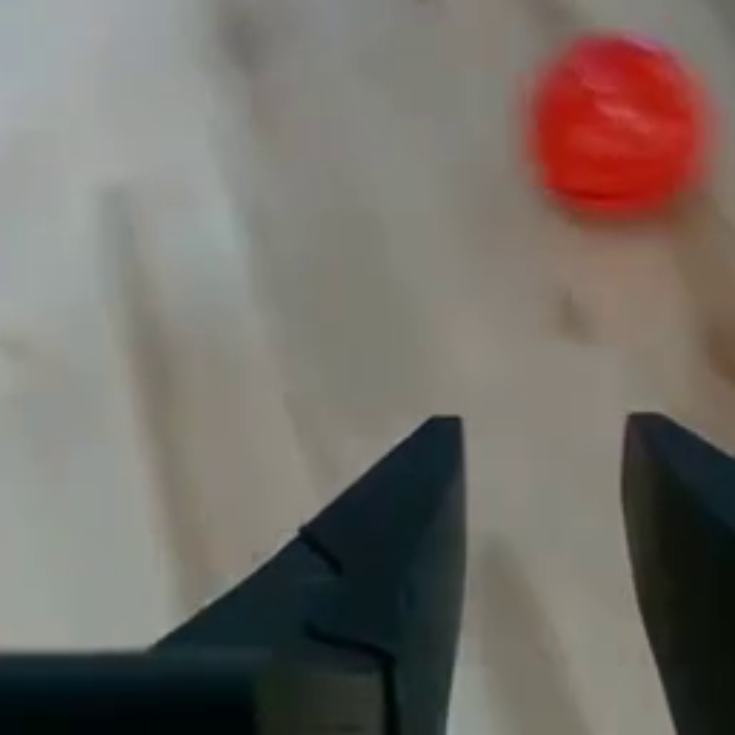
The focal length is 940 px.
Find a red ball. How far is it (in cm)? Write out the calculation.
Location: (616, 101)
Opposite edges: (530, 124), (707, 124)
Size in the image = 707 - 530 = 177 px
Physical size ~ 5.1 cm
Distance = focal length * physical size / size in the image = 940 * 5.1 / 177 = 27.1 cm
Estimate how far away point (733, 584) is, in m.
0.07
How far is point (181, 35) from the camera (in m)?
0.34
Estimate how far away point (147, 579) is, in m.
0.24
